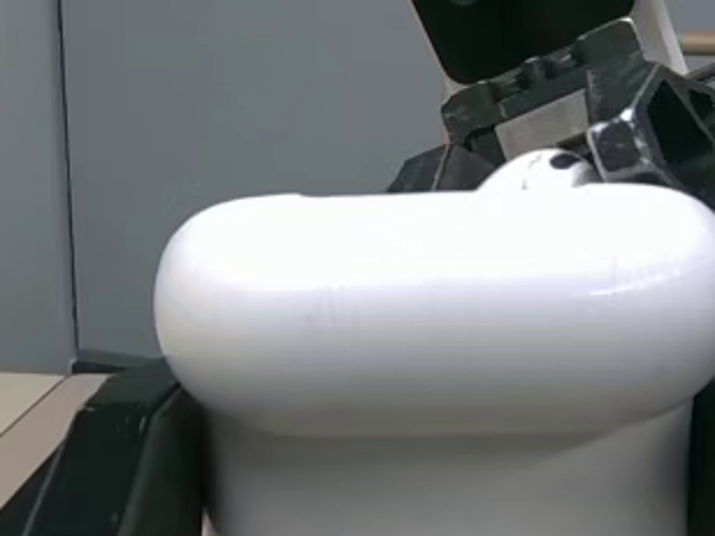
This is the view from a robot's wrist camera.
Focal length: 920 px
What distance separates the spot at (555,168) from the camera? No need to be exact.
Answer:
around 5 inches
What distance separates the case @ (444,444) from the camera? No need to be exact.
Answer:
around 3 inches
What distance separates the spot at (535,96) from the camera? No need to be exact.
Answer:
around 7 inches
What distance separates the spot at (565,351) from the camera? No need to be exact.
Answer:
around 3 inches
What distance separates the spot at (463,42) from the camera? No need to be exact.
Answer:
around 7 inches
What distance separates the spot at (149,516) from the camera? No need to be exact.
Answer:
around 3 inches
